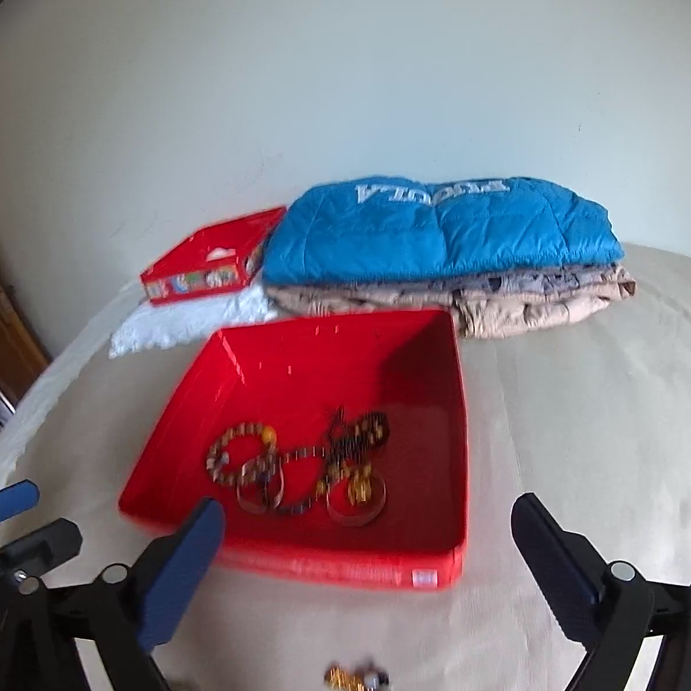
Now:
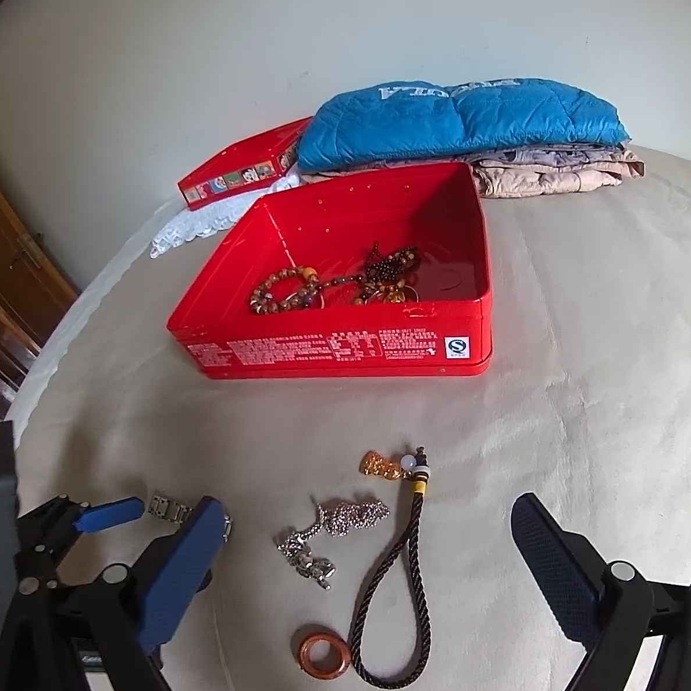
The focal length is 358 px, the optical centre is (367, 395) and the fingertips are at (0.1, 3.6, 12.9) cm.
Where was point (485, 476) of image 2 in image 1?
out of view
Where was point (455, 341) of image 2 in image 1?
[423, 572]
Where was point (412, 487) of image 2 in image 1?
out of view
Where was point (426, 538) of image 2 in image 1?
out of view
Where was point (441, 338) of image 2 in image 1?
[409, 569]
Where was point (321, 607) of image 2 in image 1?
out of view
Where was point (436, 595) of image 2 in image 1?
out of view
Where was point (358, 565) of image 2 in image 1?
out of view
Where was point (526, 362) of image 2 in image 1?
[497, 571]
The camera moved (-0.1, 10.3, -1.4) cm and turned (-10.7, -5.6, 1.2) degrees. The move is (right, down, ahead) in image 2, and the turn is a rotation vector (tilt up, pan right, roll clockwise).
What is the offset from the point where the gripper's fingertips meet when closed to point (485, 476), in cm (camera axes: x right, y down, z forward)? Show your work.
Match in image 1: out of view, so can't triangulate
Depth ≈ 19.9 cm
Right of the camera ≈ 7.0 cm
Down from the camera ≈ 4.8 cm
Offset = (right, down, depth) − fingertips = (7.0, 4.8, 19.9) − (0.1, 3.6, 12.9) = (6.9, 1.2, 7.0) cm
Would the fingertips close on that exact spot? no
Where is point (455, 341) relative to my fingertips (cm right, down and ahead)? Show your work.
Match in image 1: (423, 572)
Lens distortion: too large to triangulate
Depth ≈ 21.6 cm
Right of the camera = (x − centre x) × depth ÷ focal length = (455 − 367) × 21.6 ÷ 358 = 5.3 cm
Down from the camera = (y − centre y) × depth ÷ focal length = (341 − 395) × 21.6 ÷ 358 = -3.3 cm
Offset = (right, down, depth) − fingertips = (5.3, -3.3, 21.6) − (0.1, 3.6, 12.9) = (5.2, -6.9, 8.7) cm
Would the fingertips close on that exact spot? no
